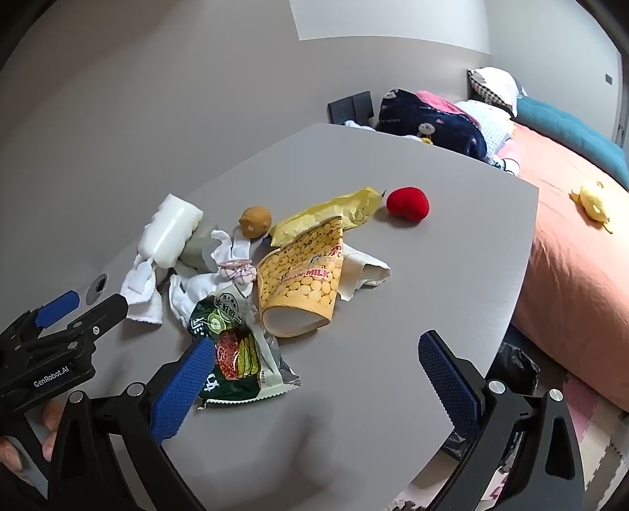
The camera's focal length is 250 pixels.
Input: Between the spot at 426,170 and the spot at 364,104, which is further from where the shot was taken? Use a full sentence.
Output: Of the spot at 364,104 and the spot at 426,170, the more distant from the viewpoint is the spot at 364,104.
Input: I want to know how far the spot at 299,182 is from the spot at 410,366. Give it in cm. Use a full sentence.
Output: The spot at 299,182 and the spot at 410,366 are 29.1 centimetres apart.
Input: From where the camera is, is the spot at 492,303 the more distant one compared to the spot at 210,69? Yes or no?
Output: no
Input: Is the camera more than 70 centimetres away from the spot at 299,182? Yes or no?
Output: no
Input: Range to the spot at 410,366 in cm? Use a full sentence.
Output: The camera sees the spot at 410,366 at a depth of 16.1 centimetres.
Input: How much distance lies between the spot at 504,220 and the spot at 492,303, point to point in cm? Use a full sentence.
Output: The distance separating the spot at 504,220 and the spot at 492,303 is roughly 12.7 centimetres.
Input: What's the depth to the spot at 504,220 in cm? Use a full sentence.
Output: Relative to the camera, the spot at 504,220 sits at a depth of 23.5 centimetres.
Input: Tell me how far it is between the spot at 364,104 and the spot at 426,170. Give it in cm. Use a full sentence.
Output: The vector from the spot at 364,104 to the spot at 426,170 has a length of 41.3 centimetres.
